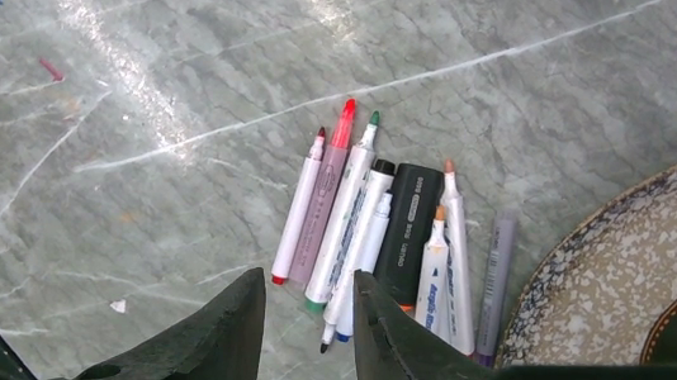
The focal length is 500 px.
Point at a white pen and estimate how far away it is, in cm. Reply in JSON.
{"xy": [290, 236], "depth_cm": 26.7}
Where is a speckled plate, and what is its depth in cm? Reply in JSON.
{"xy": [591, 302], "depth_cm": 26.3}
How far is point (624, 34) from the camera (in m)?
0.25
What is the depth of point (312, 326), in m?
0.28
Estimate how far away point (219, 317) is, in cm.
10.4
